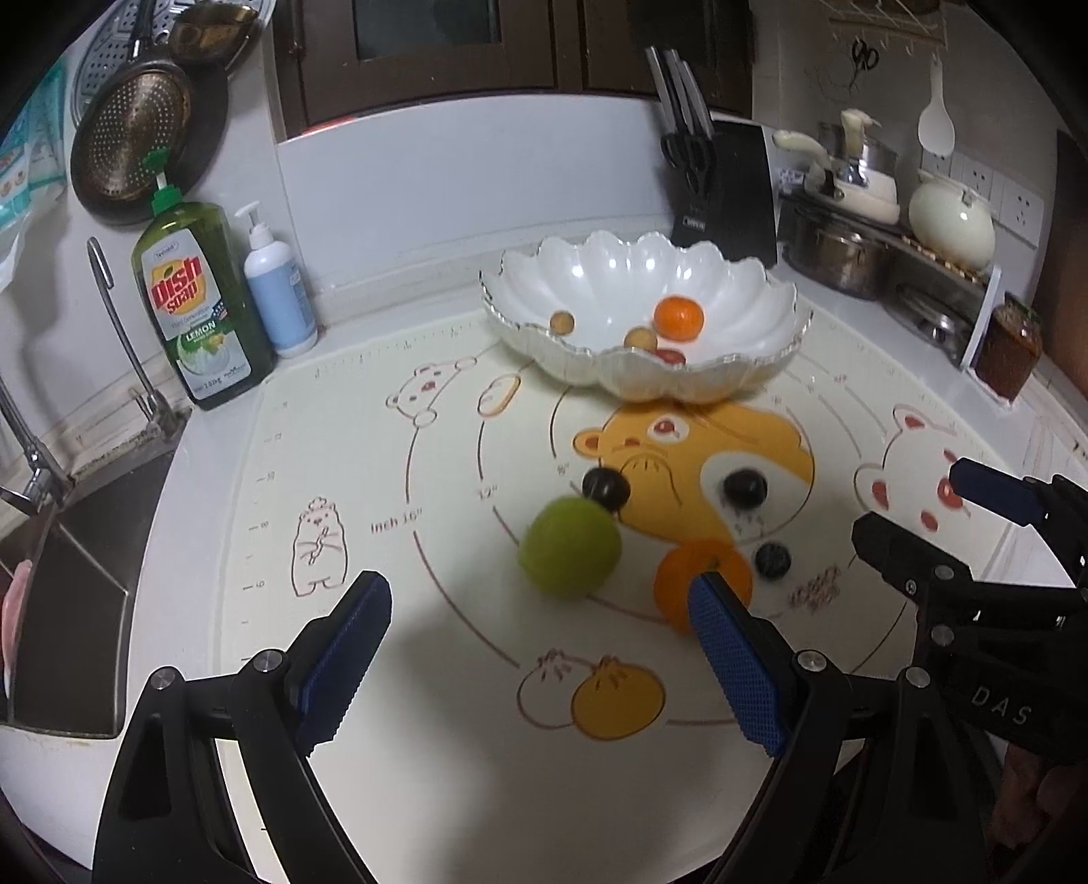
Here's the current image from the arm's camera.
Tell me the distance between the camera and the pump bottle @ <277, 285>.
roughly 34.8 centimetres

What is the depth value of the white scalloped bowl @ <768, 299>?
roughly 33.7 centimetres

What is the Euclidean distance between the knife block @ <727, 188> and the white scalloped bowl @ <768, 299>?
roughly 21.2 centimetres

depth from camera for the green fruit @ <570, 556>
roughly 17.6 centimetres

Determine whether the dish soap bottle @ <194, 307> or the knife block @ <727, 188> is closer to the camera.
the dish soap bottle

